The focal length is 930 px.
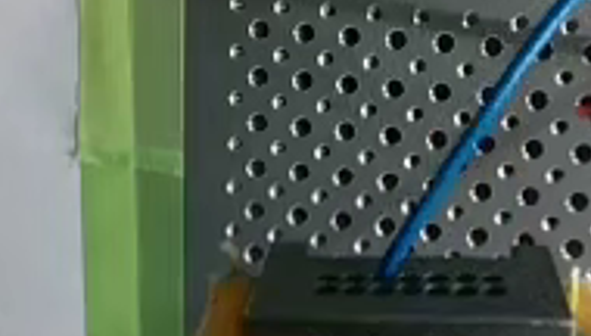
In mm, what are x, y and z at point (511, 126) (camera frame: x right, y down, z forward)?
(89, -17, 378)

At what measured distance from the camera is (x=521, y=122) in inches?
14.68

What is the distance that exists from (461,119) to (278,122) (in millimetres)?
79

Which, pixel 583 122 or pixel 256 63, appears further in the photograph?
pixel 256 63

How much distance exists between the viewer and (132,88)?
42.6cm

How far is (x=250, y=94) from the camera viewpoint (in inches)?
16.08

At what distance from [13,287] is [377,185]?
0.191 m

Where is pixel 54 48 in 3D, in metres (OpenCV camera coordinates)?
(-0.107, -0.054, 0.435)

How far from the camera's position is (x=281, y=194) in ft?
1.369

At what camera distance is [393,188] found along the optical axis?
0.398m

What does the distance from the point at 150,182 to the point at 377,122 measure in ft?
0.361

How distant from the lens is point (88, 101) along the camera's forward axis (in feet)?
1.426

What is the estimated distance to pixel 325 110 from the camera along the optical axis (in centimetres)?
40.2

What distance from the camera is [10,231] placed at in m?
0.464

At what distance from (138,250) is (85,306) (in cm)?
4.2

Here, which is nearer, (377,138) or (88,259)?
(377,138)

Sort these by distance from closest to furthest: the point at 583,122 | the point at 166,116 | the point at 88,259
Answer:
the point at 583,122 → the point at 166,116 → the point at 88,259

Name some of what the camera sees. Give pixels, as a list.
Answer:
- connector (409, 297)
